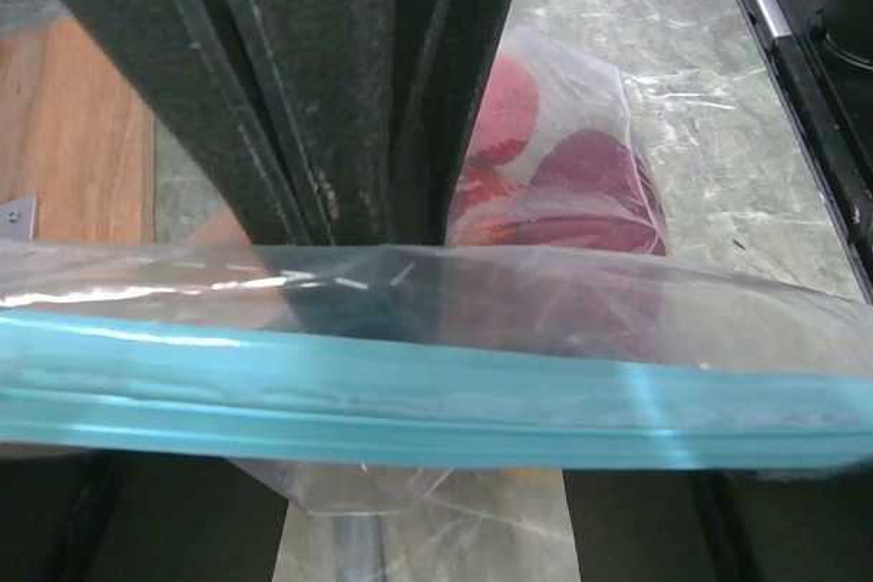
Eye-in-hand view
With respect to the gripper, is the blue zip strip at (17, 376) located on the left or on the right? Left!
